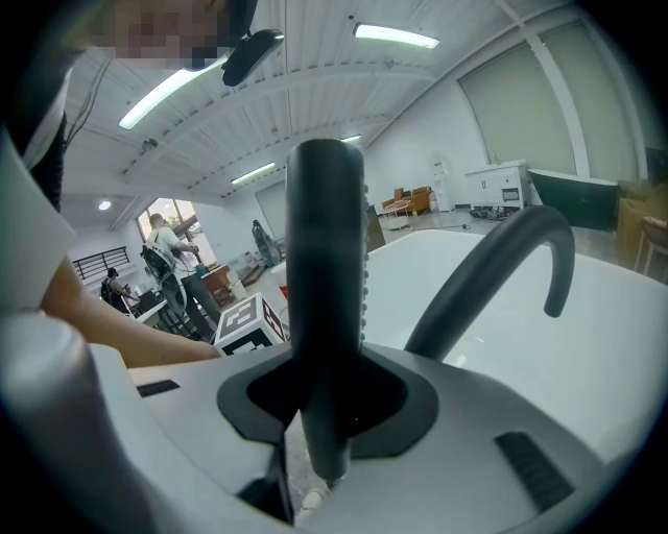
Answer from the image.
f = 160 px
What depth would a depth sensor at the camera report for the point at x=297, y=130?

2.89 meters.

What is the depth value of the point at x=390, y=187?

4.85 meters.

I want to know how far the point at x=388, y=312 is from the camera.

0.84 meters.

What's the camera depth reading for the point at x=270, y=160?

3.79 meters.

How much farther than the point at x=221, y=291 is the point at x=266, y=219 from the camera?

2.39 meters.

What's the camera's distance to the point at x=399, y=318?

0.85 meters.

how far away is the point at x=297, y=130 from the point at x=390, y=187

3.39 meters.

